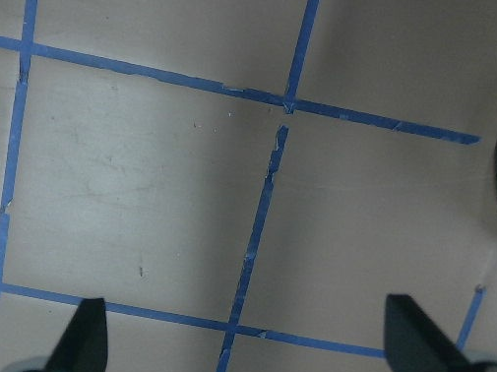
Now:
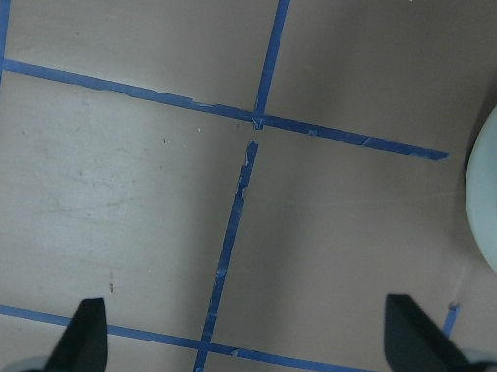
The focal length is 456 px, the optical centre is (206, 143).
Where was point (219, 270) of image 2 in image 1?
[248, 253]
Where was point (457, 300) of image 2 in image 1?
[483, 283]
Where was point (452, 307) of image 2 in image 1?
[478, 290]
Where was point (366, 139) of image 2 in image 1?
[398, 123]
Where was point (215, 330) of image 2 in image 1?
[243, 312]
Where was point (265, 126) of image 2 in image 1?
[295, 110]
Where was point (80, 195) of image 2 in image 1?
[109, 180]
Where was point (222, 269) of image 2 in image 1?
[251, 252]
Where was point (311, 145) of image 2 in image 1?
[342, 129]
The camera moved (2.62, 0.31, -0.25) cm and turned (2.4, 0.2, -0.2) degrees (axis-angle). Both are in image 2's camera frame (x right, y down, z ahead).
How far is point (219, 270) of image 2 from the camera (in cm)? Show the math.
In image 1: (248, 253)
Lens distortion: small
With the camera's turn undone = (248, 253) rotated by (-2.4, -0.2, 0.2) degrees = (246, 274)
Shift in x = 246 - 219 = 27 px
Pixels from centre = 246 - 206 = 40 px
Depth = (focal length * move right - pixels from centre * move ahead) / shift = (456 * 2.62 - 40 * (-0.25)) / 27 = (1194.72 - (-10)) / 27 = 1204.72 / 27 = 44.6 cm
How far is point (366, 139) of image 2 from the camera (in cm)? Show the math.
In image 1: (398, 123)
Lens distortion: small
With the camera's turn undone = (398, 123) rotated by (-2.4, -0.2, 0.2) degrees = (396, 143)
Shift in x = 396 - 366 = 30 px
Pixels from centre = 396 - 206 = 190 px
Depth = (focal length * move right - pixels from centre * move ahead) / shift = (456 * 2.62 - 190 * (-0.25)) / 30 = (1194.72 - (-47.5)) / 30 = 1242.22 / 30 = 41.4 cm
